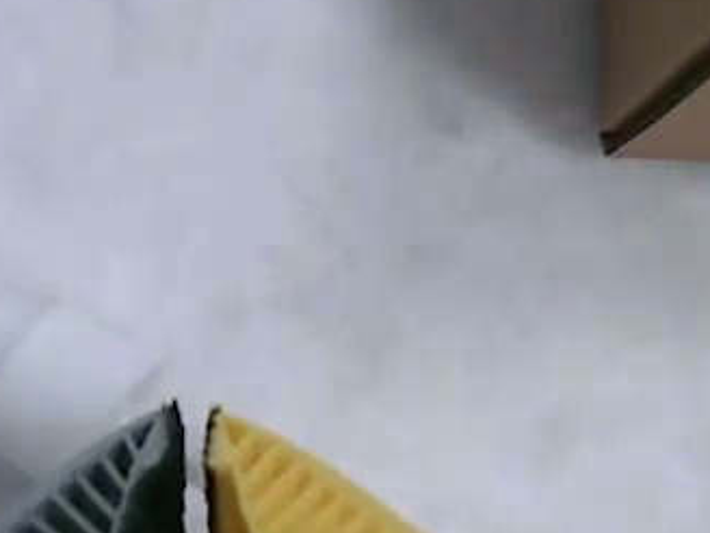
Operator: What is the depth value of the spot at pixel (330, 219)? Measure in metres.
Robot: 0.160 metres
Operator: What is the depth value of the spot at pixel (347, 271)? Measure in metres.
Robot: 0.158 metres
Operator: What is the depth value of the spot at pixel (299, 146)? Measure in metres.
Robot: 0.161 metres
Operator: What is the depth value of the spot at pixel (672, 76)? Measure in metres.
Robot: 0.134 metres
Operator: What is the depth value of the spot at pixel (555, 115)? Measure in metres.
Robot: 0.165 metres
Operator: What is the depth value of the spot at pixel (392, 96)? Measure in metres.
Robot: 0.164 metres
